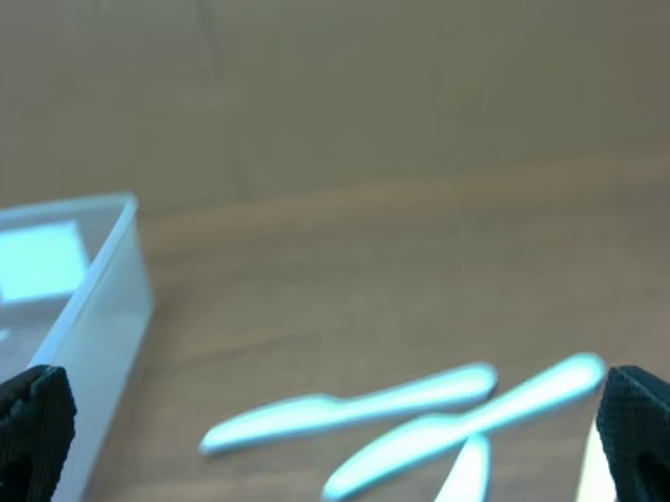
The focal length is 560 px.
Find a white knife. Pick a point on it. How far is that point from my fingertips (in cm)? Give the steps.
Where the fingertips would meet: at (327, 398), depth: about 9.5 cm
White knife: at (311, 413), depth: about 33.5 cm
Forward = object depth - fingertip depth = 33.5 - 9.5 = 24.0 cm
Right of the fingertips: about -1.0 cm
Down from the fingertips: about 9.8 cm
Distance = sqrt(forward^2 + right^2 + down^2) = sqrt(24.0^2 + (-1.0)^2 + 9.8^2) = 25.9 cm
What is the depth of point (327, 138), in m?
0.611
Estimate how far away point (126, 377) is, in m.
0.388
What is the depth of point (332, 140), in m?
0.612
